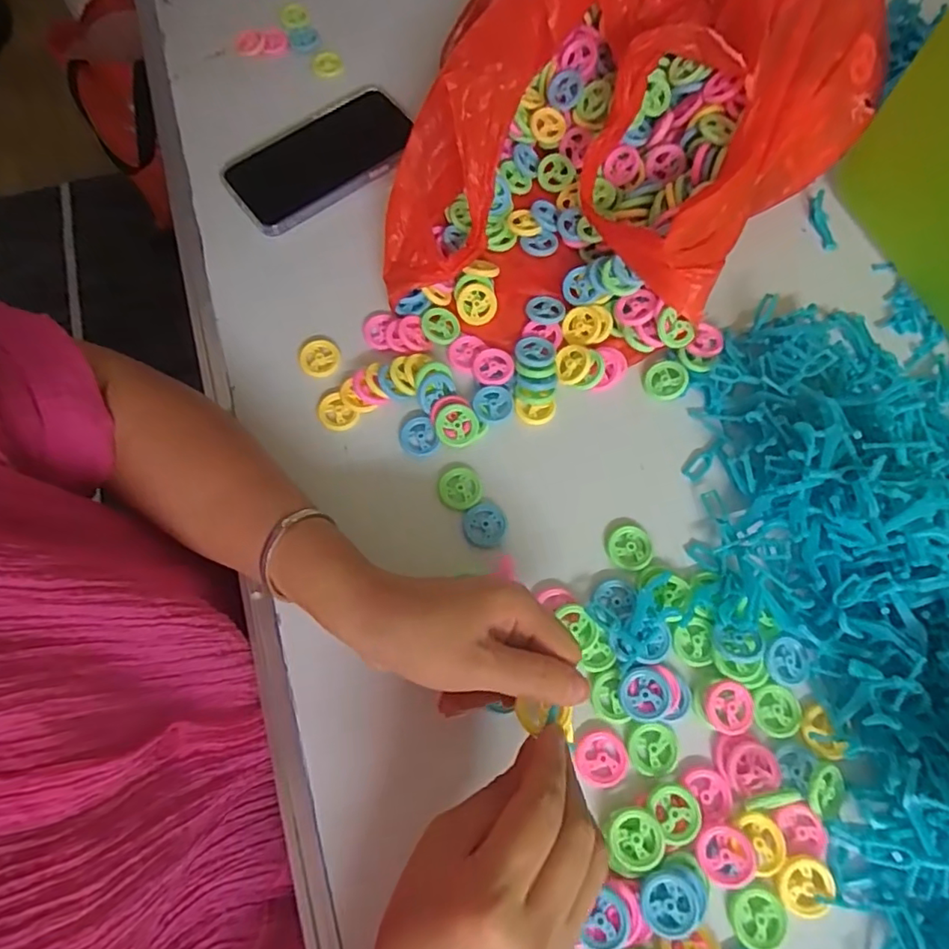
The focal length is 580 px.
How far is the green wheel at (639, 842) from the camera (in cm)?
31.3
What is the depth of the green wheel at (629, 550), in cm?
37.5
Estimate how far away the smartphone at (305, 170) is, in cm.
47.7
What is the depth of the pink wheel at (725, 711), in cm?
33.8
